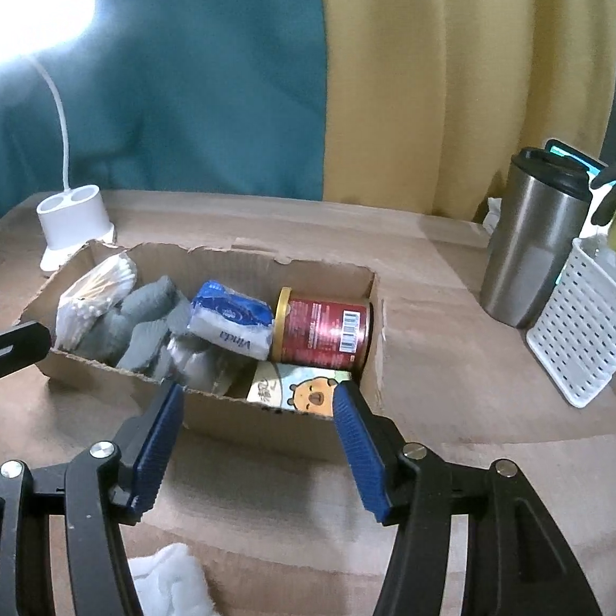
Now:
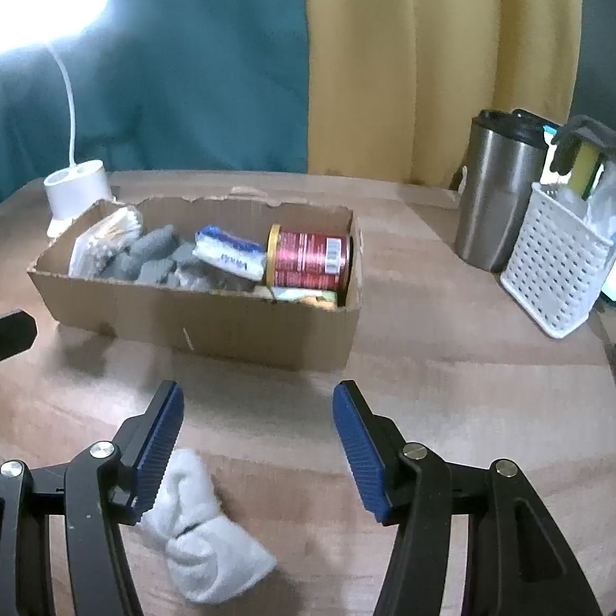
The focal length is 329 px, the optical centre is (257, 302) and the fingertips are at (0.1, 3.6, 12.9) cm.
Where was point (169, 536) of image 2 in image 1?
out of view
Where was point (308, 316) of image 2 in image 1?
[315, 422]
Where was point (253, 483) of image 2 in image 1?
[248, 577]
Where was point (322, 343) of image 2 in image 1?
[329, 437]
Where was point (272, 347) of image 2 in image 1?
[274, 440]
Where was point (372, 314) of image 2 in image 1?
[388, 386]
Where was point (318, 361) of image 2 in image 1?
[324, 451]
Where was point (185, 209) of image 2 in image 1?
[182, 259]
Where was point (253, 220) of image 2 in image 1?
[260, 276]
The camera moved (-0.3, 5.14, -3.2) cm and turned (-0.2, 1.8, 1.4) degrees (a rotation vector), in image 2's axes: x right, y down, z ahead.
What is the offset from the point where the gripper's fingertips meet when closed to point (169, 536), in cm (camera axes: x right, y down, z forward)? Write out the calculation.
Same point in image 1: out of view, so can't triangulate
Depth by eye ≈ 12.8 cm
Right of the camera ≈ -4.3 cm
Down from the camera ≈ 11.6 cm
From the fingertips = (right, down, depth) - fingertips = (-4.3, 11.6, 12.8) - (0.1, 3.6, 12.9) = (-4.4, 8.0, -0.1) cm
Would closing now pinch that exact spot? no
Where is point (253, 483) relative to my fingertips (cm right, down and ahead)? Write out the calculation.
Same point in image 1: (248, 577)
Lens distortion: too large to triangulate
Depth by eye ≈ 17.2 cm
Right of the camera ≈ -0.2 cm
Down from the camera ≈ 10.6 cm
From the fingertips = (right, down, depth) - fingertips = (-0.2, 10.6, 17.2) - (0.1, 3.6, 12.9) = (-0.3, 7.0, 4.3) cm
Would closing now pinch that exact spot? no
